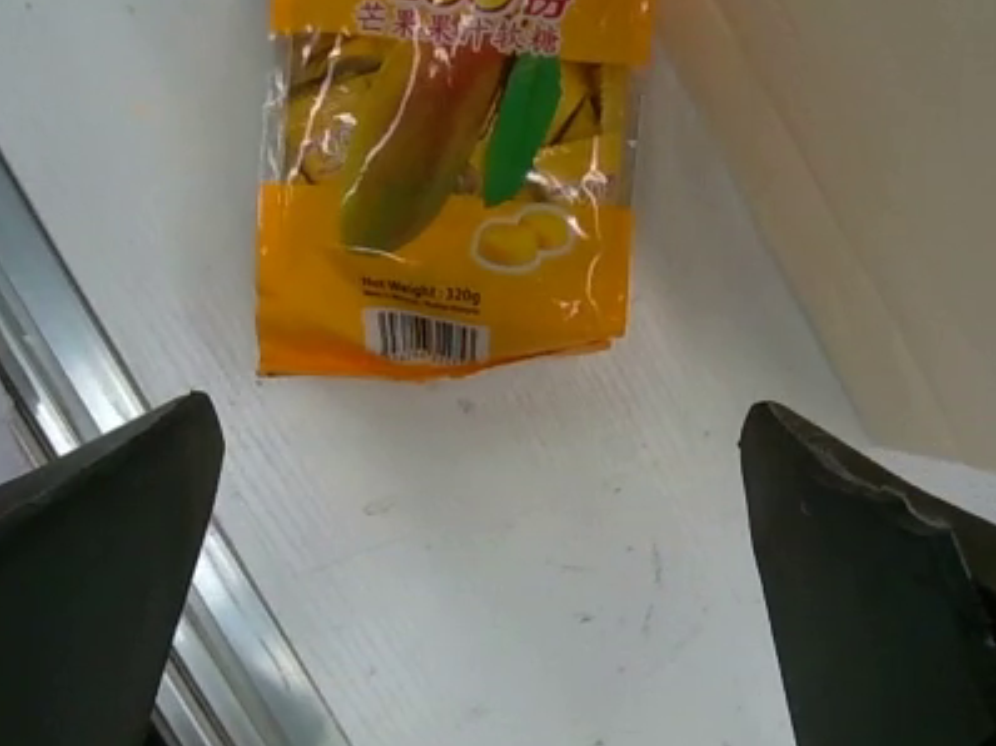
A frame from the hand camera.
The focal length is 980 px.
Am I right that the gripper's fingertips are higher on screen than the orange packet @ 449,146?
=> No
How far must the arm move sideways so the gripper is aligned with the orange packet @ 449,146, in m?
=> Left by 0.019 meters
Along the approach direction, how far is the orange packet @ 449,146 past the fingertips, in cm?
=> 17.2 centimeters
